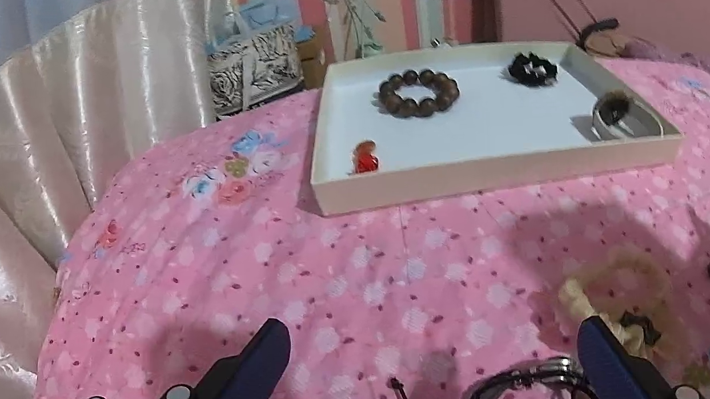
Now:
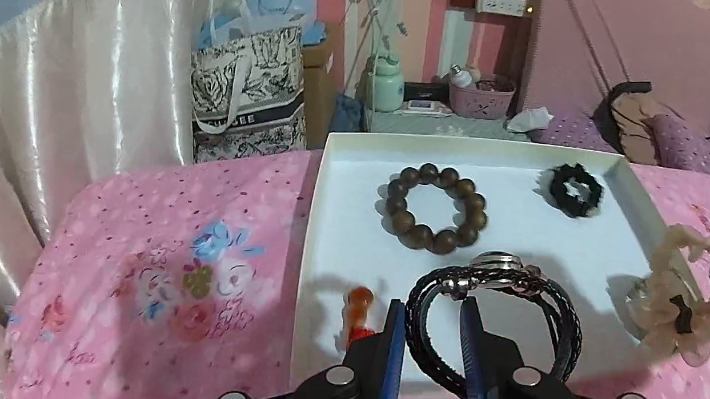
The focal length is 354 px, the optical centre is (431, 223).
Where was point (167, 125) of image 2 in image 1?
[193, 110]
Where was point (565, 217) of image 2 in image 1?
[526, 88]
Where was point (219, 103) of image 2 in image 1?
[232, 97]
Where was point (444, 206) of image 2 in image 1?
[425, 94]
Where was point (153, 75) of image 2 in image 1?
[176, 70]
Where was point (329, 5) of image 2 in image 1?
[312, 11]
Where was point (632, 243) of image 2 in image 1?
[591, 98]
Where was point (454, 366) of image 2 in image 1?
[446, 175]
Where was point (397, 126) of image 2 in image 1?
hidden
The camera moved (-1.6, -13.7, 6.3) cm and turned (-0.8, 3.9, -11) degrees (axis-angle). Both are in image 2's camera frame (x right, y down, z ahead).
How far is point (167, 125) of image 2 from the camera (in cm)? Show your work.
In image 1: (193, 110)
Lens distortion: too large to triangulate
Estimated depth ≈ 39.5 cm
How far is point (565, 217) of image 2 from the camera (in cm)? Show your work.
In image 1: (526, 88)
Lens distortion: too large to triangulate
Estimated depth ≈ 33.0 cm
